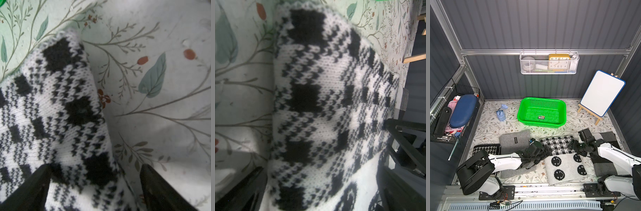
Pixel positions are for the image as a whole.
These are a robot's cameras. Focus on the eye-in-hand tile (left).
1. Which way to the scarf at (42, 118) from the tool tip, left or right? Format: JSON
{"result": "left"}
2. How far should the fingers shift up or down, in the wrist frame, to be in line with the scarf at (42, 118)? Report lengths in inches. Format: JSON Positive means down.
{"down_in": -1.4}
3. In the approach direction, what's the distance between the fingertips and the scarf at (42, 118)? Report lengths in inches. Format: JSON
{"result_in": 0.7}
